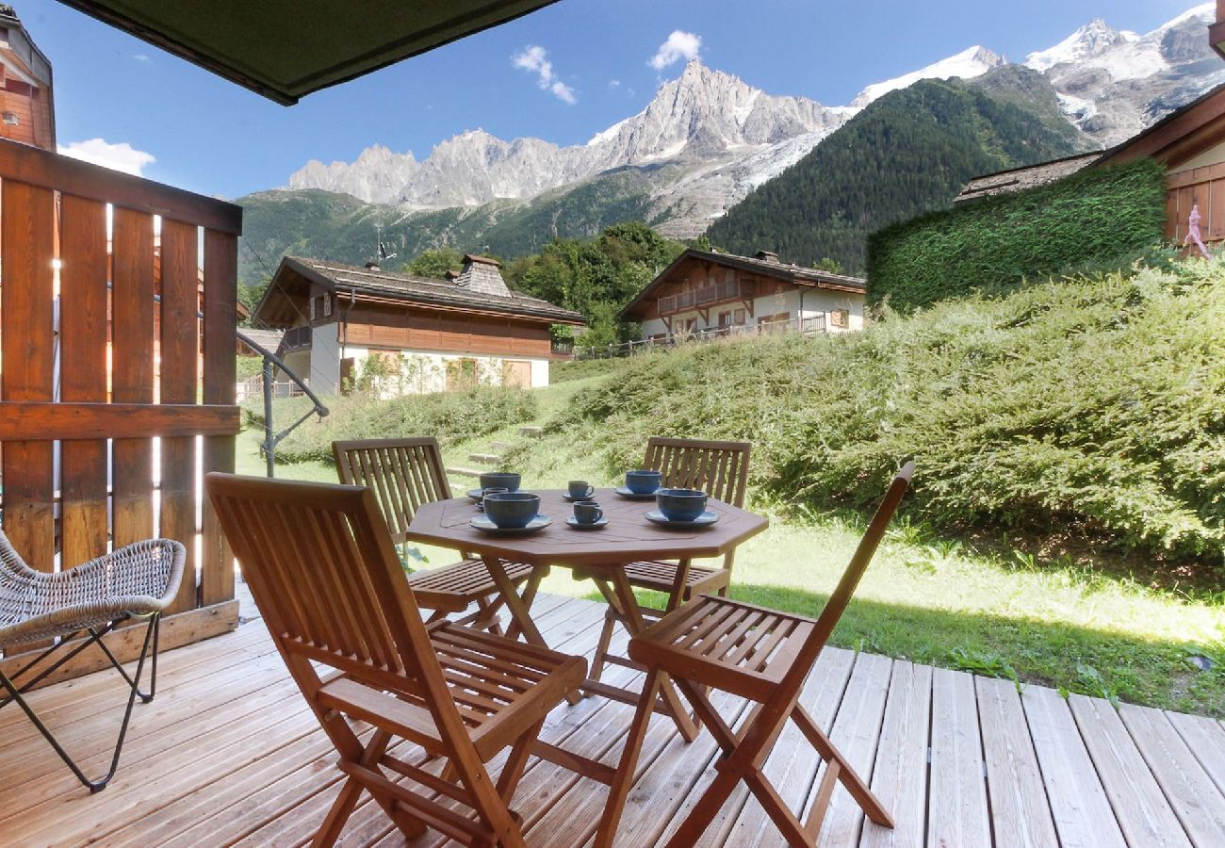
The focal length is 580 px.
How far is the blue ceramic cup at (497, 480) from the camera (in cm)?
202.7
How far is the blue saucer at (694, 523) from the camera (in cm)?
163.2
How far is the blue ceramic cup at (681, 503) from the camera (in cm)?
162.9
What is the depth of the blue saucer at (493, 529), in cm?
156.0
